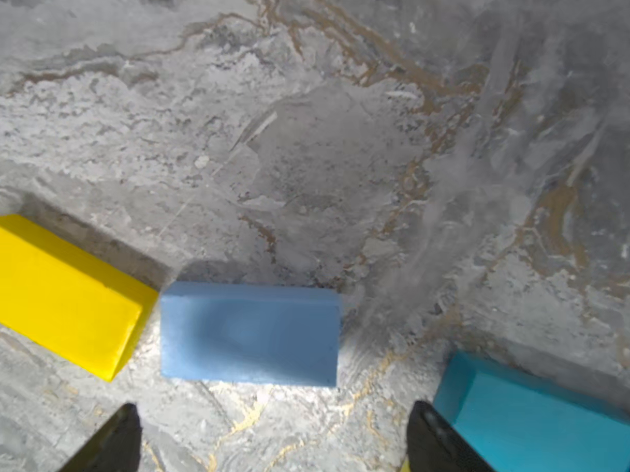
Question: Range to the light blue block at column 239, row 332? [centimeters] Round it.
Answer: ~11cm.

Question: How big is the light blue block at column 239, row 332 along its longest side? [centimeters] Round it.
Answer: ~6cm.

